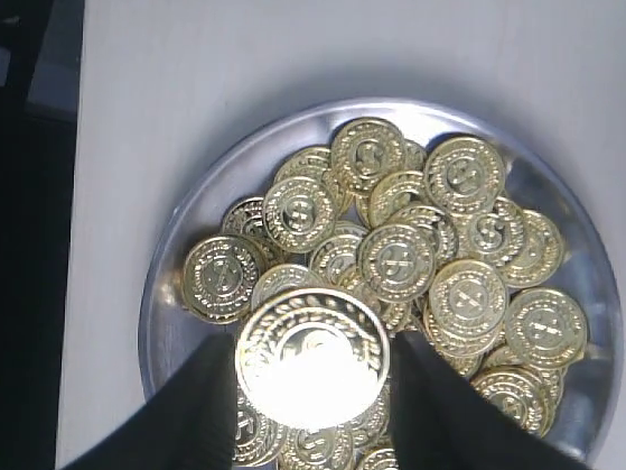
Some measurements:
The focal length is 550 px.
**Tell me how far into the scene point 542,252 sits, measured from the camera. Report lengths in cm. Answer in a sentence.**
It's 24.6 cm away.

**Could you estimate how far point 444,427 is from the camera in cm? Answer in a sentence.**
It's about 8.1 cm away.

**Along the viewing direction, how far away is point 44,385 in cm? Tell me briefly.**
About 25.4 cm from the camera.

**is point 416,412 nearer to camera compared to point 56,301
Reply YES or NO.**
YES

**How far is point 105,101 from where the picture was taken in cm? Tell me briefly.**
About 25.5 cm from the camera.

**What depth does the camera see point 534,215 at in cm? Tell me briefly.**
Estimated at 24.6 cm.

